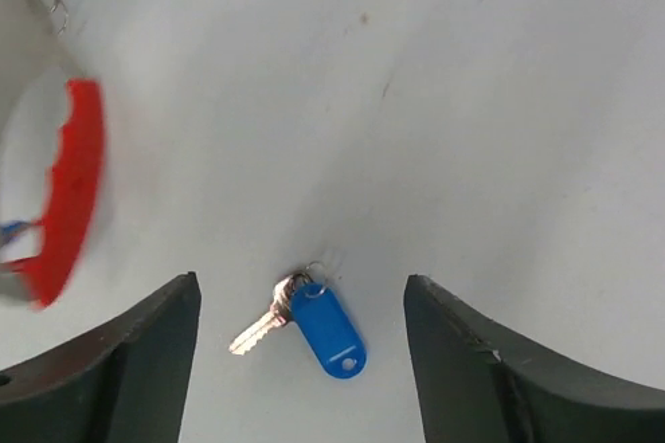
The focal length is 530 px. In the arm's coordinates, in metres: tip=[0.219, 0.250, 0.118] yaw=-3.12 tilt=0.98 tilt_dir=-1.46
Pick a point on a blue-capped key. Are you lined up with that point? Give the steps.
Blue-capped key: pixel (331, 333)
Spot straight below the gripper: (331, 283)
Offset right in the image ≈ 0.000 m
Offset up in the image ≈ -0.023 m
Image right, in the arm's axes = (cos(yaw), sin(yaw)) = (cos(-3.12), sin(-3.12)) = (-1.000, -0.022)
Image up, in the arm's axes = (-sin(yaw), cos(yaw)) = (0.022, -1.000)
Move = offset right · image right + offset up · image up = 0.000 · (-1.000, -0.022) + (-0.023) · (0.022, -1.000) = (-0.001, 0.023) m
Target = tip + move = (0.219, 0.250) + (-0.001, 0.023) = (0.218, 0.273) m
Length of the move = √((-0.001)² + 0.023²) = 0.023 m
Lined up (within 0.02 m)? 0.023 ≥ 0.02, so no
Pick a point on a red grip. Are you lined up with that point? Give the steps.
Red grip: pixel (77, 171)
Spot straight below the gripper: (331, 283)
Offset right in the image ≈ -0.116 m
Offset up in the image ≈ 0.053 m
Image right, in the arm's axes = (cos(yaw), sin(yaw)) = (cos(-3.12), sin(-3.12)) = (-1.000, -0.022)
Image up, in the arm's axes = (-sin(yaw), cos(yaw)) = (0.022, -1.000)
Move = offset right · image right + offset up · image up = -0.116 · (-1.000, -0.022) + 0.053 · (0.022, -1.000) = (0.117, -0.050) m
Target = tip + move = (0.219, 0.250) + (0.117, -0.050) = (0.336, 0.200) m
Length of the move = √(0.117² + (-0.050)²) = 0.127 m
Lined up (within 0.02 m)? 0.127 ≥ 0.02, so no
